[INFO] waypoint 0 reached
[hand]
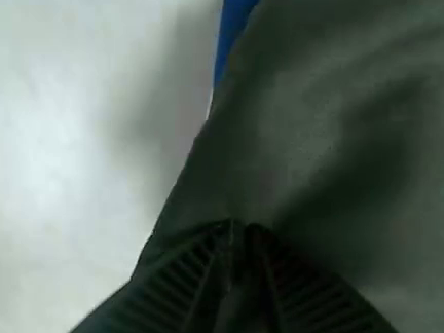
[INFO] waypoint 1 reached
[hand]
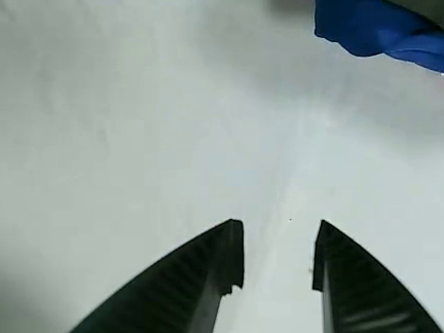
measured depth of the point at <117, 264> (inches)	9.8
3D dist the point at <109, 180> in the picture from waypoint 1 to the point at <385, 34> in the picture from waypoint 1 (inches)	6.1
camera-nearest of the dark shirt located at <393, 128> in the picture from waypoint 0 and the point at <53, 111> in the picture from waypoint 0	dark shirt located at <393, 128> in the picture from waypoint 0
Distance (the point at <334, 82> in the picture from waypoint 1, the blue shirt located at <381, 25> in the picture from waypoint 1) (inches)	2.6
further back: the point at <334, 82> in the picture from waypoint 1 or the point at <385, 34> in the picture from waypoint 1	point at <334, 82> in the picture from waypoint 1
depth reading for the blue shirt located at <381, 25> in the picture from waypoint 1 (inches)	8.0
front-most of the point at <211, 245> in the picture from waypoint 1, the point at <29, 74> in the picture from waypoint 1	point at <211, 245> in the picture from waypoint 1
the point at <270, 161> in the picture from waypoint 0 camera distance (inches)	5.5
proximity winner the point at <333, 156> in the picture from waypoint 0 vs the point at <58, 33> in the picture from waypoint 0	point at <333, 156> in the picture from waypoint 0
